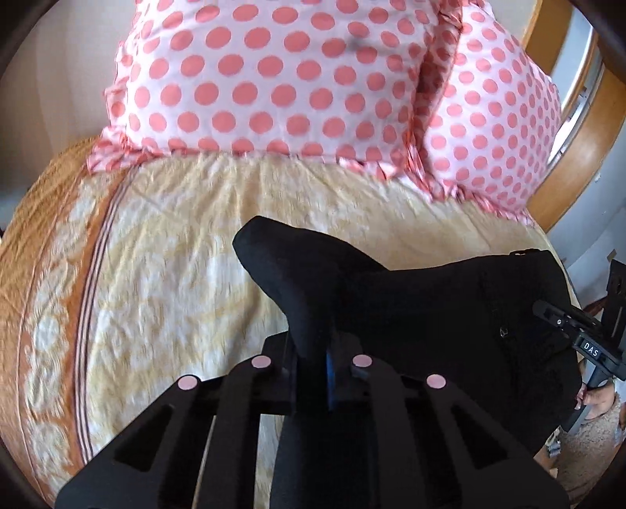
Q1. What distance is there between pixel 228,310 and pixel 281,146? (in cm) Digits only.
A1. 20.9

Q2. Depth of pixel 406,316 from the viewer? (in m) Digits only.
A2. 0.160

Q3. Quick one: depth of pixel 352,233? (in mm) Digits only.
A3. 244

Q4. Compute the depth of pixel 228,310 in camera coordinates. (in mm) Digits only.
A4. 169

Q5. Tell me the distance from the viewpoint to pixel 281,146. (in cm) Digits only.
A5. 27.7

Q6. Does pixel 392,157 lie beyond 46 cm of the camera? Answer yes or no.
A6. No.

